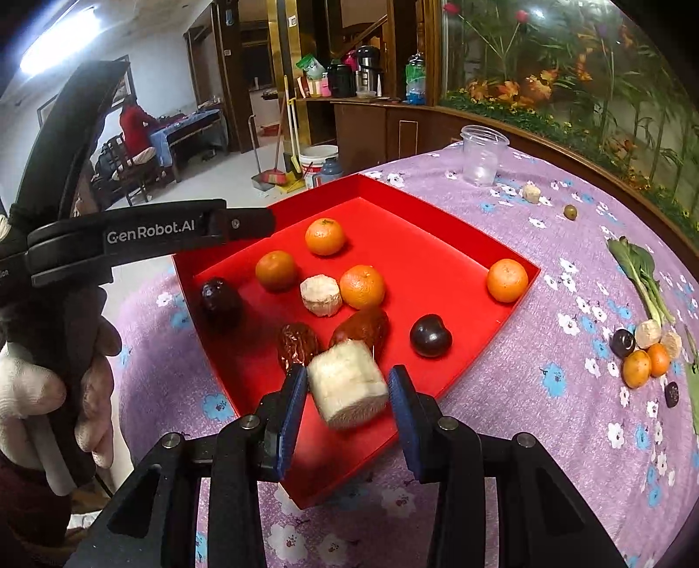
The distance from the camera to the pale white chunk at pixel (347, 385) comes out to eleven centimetres.
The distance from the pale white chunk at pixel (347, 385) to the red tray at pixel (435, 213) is twenty centimetres.
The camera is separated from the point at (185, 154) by two hundred eighty-eight centimetres.
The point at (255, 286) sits twenty-two centimetres from the camera.
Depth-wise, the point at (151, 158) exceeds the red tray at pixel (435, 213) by two hundred one centimetres.
